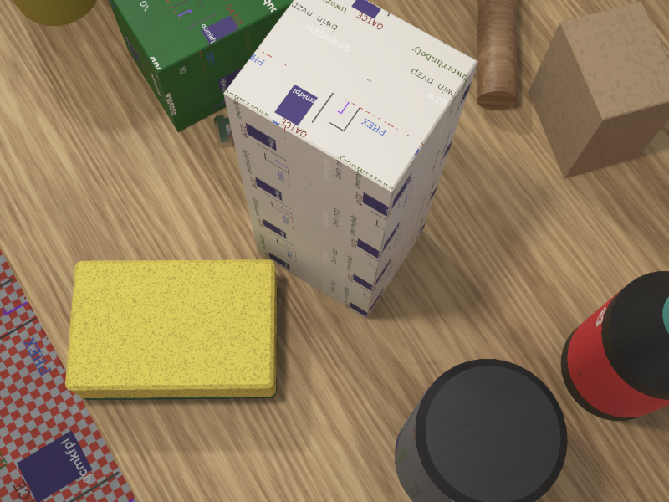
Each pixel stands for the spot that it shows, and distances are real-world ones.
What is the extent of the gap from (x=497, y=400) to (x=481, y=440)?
0.02 meters

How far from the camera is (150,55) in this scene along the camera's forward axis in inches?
19.30

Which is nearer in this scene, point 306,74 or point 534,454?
point 306,74

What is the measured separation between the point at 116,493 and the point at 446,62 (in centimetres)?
97.7

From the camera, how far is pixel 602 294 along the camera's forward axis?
1.740 feet

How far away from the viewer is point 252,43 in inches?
20.33

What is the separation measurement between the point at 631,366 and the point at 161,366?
238 mm

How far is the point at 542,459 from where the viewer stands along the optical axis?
0.38 meters

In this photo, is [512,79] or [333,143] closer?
[333,143]

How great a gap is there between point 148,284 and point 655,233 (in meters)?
0.30

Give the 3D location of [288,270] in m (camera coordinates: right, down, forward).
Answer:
(-0.027, 0.012, 0.528)

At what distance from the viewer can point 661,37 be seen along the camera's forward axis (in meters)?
0.58

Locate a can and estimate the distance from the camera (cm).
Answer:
[482, 437], 38.3 cm

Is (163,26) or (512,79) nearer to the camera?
(163,26)

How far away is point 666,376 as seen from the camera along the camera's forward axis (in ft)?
1.36

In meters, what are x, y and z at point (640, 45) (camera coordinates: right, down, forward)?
(0.168, -0.112, 0.490)

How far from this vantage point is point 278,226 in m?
0.46

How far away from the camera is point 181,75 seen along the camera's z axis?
504mm
